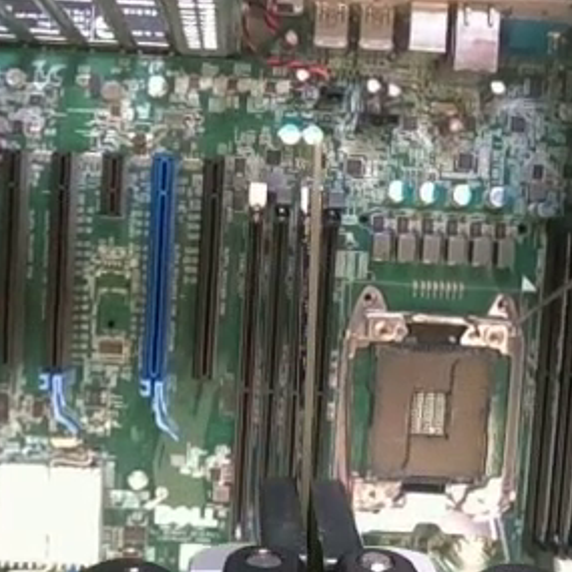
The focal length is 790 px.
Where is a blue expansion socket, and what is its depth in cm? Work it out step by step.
Pixel: (165, 163)
Edge pixels: (159, 155), (159, 428)
Apparent span = 428 - 155 = 273 px
True span: about 10.9 cm
Distance from the camera = focal length * true span / apparent span = 790 * 10.9 / 273 = 31.5 cm
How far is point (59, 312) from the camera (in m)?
0.322
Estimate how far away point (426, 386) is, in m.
0.330
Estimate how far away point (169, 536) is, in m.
0.333
